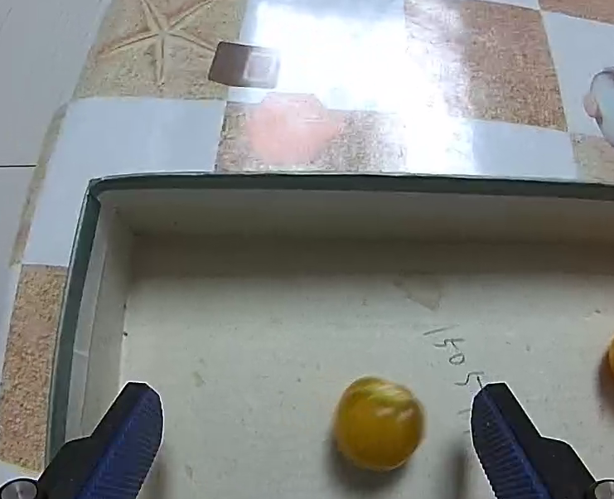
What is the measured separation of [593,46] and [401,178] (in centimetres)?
13.5

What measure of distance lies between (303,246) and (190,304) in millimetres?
37

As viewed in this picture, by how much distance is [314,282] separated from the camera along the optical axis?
14.7 cm

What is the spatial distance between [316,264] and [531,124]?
95 millimetres

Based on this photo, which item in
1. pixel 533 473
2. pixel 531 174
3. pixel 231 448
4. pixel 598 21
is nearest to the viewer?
pixel 533 473

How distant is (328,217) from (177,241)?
4.7 centimetres

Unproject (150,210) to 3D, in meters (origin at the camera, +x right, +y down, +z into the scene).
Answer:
(-0.043, -0.011, 0.137)

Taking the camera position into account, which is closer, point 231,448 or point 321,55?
point 231,448

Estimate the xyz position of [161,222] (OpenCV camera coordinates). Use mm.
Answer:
(-41, -8, 142)

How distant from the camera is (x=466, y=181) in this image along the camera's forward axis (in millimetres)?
124

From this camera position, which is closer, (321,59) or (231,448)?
(231,448)

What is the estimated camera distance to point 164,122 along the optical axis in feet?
0.561

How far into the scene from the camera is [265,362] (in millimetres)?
140

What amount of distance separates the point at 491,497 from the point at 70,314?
0.399ft

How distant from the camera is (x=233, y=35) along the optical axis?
18.4cm

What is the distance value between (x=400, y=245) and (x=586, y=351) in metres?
0.066

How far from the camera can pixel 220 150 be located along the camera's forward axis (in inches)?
6.59

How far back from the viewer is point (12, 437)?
5.29 inches

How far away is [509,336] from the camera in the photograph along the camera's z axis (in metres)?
0.139

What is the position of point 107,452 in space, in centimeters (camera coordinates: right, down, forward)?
(-3.8, 3.8, 8.6)

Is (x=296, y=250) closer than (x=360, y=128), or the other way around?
(x=296, y=250)

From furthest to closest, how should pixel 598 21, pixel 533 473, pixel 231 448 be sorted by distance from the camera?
pixel 598 21 → pixel 231 448 → pixel 533 473

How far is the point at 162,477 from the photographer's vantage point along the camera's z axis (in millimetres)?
130
